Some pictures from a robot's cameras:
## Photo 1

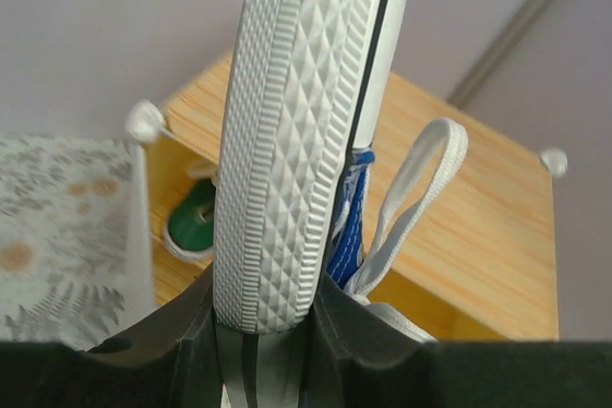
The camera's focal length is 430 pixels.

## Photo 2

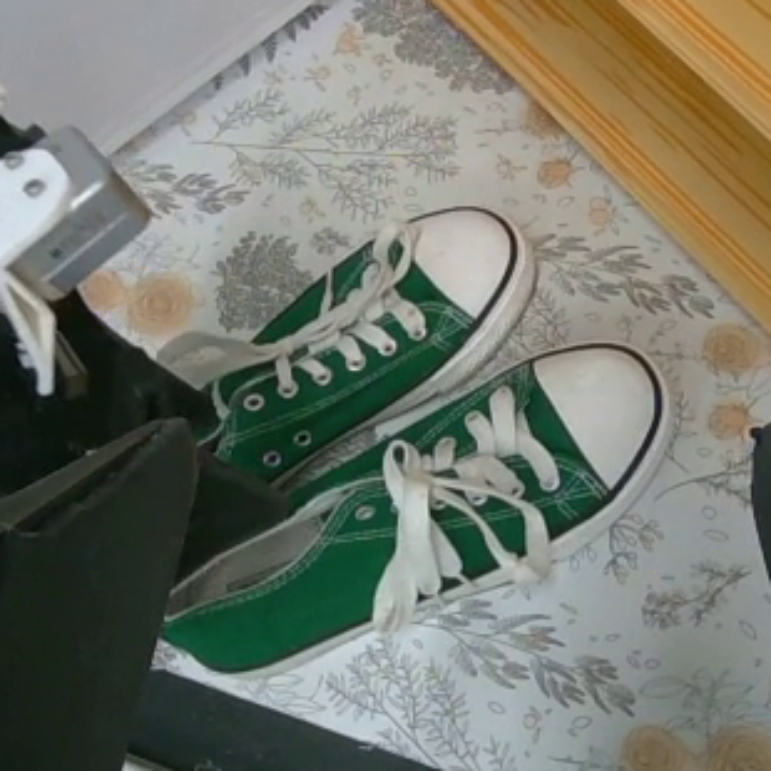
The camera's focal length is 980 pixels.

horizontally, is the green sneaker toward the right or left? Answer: right
